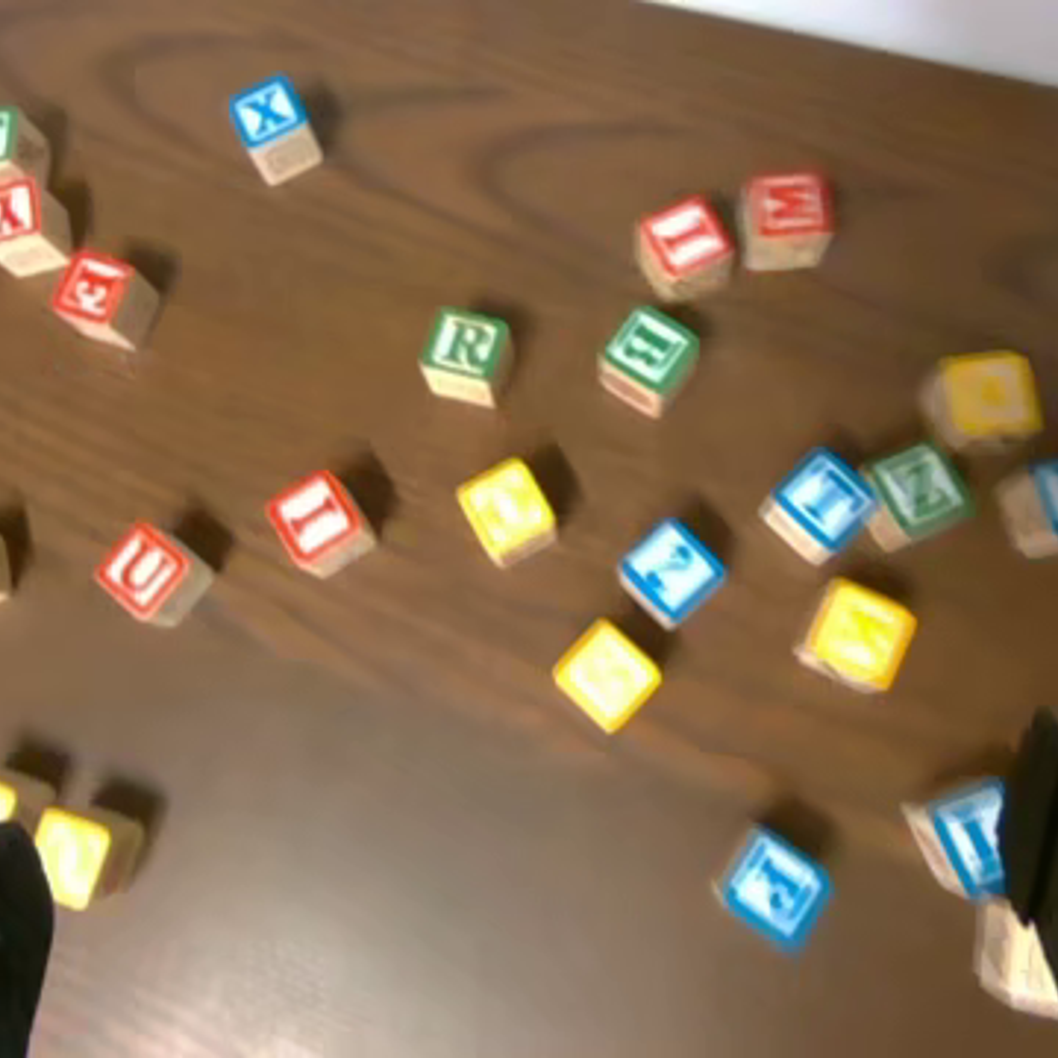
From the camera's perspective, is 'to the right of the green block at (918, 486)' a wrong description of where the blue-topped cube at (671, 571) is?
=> yes
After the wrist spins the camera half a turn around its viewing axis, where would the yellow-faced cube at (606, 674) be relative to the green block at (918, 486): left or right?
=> right
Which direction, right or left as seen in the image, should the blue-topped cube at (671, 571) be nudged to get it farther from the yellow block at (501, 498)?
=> right
